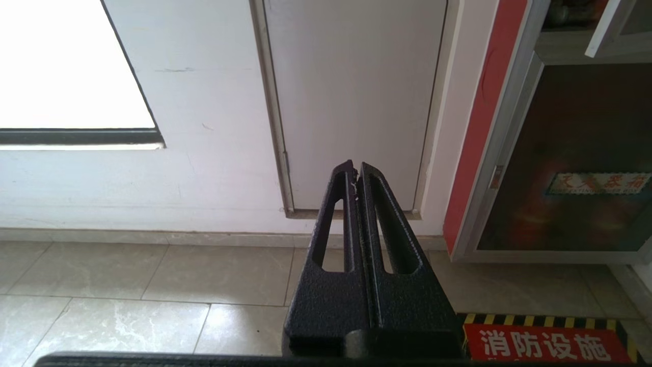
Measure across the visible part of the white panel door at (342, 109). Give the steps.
True span ≈ 52.8 cm
Edges: (270, 109), (429, 109)
Apparent span = 429 - 270 = 159 px
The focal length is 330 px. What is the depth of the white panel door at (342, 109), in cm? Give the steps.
Distance from the camera = focal length × true span / apparent span = 330 × 52.8 / 159 = 109.6 cm
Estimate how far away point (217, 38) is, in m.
0.957
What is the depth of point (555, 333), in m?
1.172
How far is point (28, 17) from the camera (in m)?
1.033
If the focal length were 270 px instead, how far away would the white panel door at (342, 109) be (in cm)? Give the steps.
Distance from the camera = focal length × true span / apparent span = 270 × 52.8 / 159 = 89.7 cm
